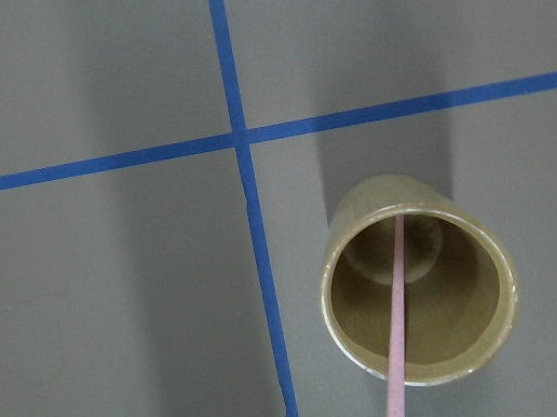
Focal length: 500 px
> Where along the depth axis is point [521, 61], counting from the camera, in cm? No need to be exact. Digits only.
31
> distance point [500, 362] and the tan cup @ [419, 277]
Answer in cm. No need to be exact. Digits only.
9
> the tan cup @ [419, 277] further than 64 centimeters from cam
no
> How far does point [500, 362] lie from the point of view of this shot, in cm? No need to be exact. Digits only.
34
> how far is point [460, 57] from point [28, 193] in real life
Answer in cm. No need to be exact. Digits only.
31
